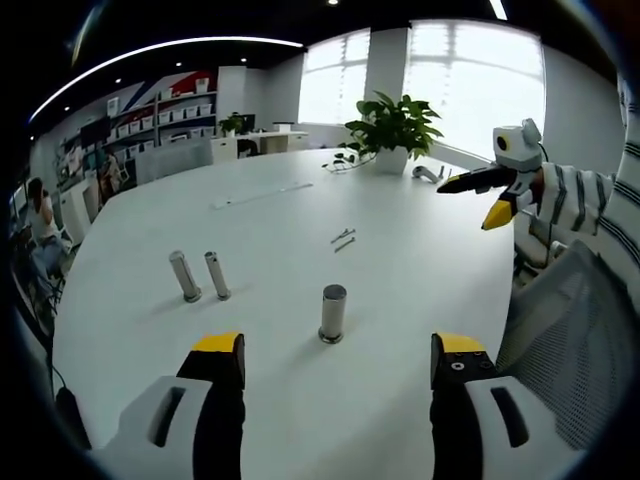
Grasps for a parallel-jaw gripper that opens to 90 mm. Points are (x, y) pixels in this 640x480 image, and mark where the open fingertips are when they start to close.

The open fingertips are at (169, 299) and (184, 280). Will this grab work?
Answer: No

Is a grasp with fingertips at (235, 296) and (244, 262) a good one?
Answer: No

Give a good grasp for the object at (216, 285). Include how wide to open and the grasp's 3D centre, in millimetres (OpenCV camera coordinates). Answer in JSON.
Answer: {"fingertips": [[210, 286], [222, 267]], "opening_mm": 33, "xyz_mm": [-133, 37, 213]}

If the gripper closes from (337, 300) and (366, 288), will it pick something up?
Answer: No

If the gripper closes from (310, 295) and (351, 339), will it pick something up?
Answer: Yes

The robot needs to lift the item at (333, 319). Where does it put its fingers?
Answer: [[309, 312], [354, 318]]

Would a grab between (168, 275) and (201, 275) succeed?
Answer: Yes

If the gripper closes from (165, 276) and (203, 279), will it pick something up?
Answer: Yes

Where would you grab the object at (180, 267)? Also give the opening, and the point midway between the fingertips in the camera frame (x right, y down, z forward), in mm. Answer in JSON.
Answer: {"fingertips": [[170, 282], [198, 269]], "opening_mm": 42, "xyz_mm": [-176, 38, 204]}

